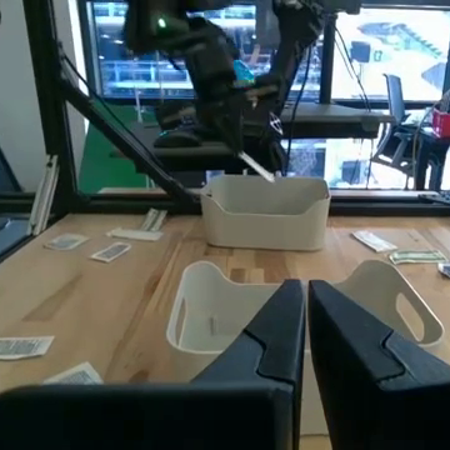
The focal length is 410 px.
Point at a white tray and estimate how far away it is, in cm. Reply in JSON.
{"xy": [236, 195], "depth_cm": 71.0}
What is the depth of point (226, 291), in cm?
38.5
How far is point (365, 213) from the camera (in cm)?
78.3
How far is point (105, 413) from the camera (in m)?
0.035
